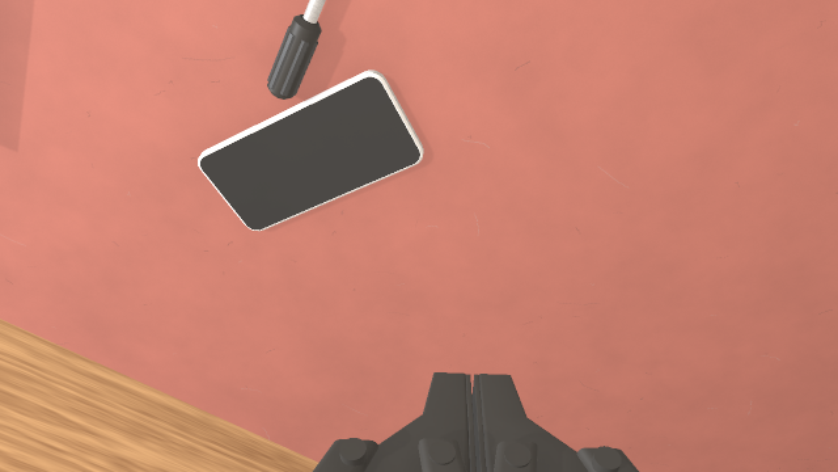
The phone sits 16 inches from the camera.
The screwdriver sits 14 inches from the camera.
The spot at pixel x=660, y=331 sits 20 inches from the camera.
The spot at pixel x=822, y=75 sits 14 inches from the camera.
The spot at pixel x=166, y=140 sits 16 inches from the camera.
